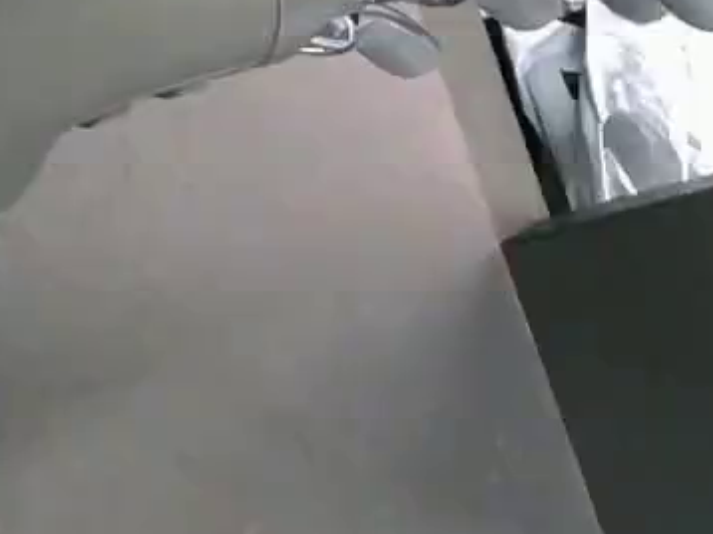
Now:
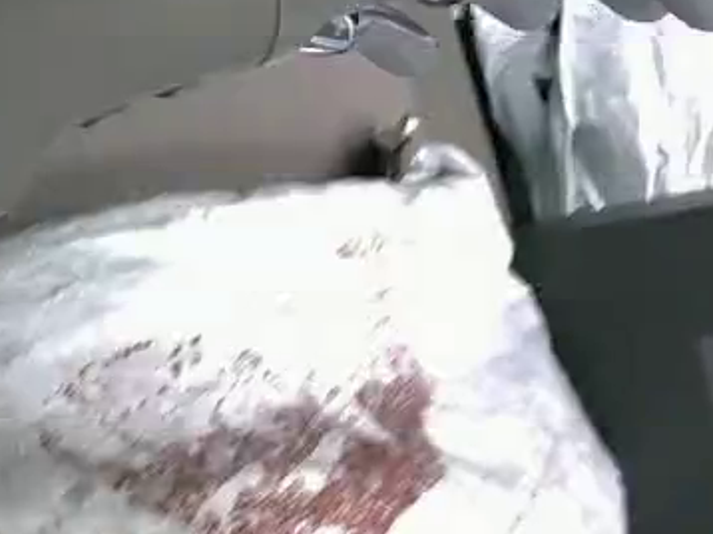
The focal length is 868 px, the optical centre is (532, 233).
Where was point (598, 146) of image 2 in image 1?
[631, 138]
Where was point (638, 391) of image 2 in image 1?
[686, 372]
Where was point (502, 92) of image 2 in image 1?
[532, 89]
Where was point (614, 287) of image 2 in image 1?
[657, 268]
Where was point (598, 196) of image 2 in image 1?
[633, 183]
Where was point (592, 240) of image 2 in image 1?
[632, 221]
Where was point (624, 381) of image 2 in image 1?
[671, 363]
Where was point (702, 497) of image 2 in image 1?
out of view
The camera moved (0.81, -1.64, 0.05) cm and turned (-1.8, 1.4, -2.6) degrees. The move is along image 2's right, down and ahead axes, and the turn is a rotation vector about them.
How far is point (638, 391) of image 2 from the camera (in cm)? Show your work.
Same point in image 1: (686, 372)
Lens distortion: small
With the camera's turn undone = (686, 372) rotated by (1.8, -1.4, 2.6) degrees = (658, 350)
Disparity in y = 350 − 391 = -41 px
Pixels from centre = 350 − 233 = 117 px
Depth = (focal length × move down − pixels from centre × move ahead) / disparity = (868 × (-1.64) − 117 × 0.05) / (-41) = (-1423.52 − 5.85) / (-41) = -1429.37 / (-41) = 34.9 cm
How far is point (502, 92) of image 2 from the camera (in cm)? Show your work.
Same point in image 1: (532, 89)
Lens distortion: small
With the camera's turn undone = (532, 89) rotated by (1.8, -1.4, 2.6) degrees = (518, 60)
Disparity in y = 60 − 92 = -32 px
Pixels from centre = 60 − 233 = -173 px
Depth = (focal length × move down − pixels from centre × move ahead) / disparity = (868 × (-1.64) − (-173) × 0.05) / (-32) = (-1423.52 − (-8.65)) / (-32) = -1414.87 / (-32) = 44.2 cm
